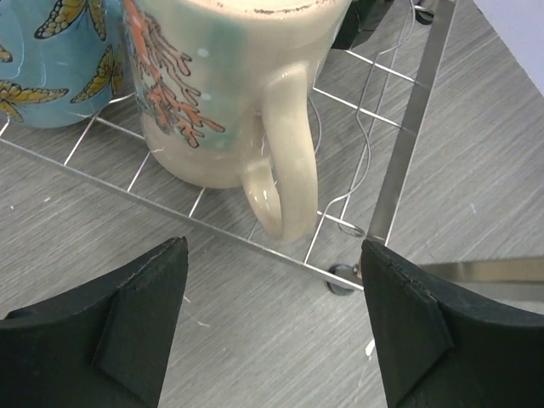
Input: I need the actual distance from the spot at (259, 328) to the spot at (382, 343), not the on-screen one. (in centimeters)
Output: 15.7cm or so.
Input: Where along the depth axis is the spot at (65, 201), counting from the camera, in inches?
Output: About 10.0in.
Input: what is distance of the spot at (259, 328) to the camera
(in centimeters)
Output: 26.3cm.
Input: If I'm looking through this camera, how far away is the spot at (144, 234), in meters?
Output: Maybe 0.260m.
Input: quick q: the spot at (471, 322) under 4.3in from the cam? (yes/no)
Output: yes
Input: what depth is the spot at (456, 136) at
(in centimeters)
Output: Estimated at 32.6cm.
